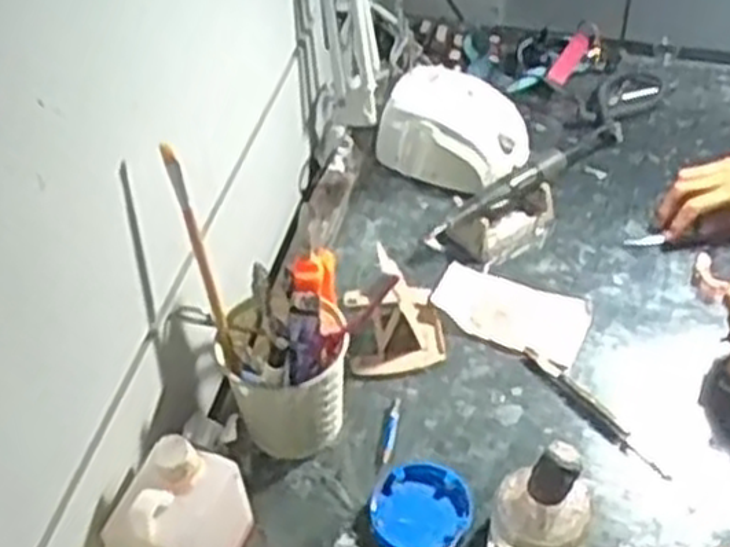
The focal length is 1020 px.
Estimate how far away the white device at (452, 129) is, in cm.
106.1
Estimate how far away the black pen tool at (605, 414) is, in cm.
87.8
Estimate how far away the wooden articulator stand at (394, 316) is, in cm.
92.6
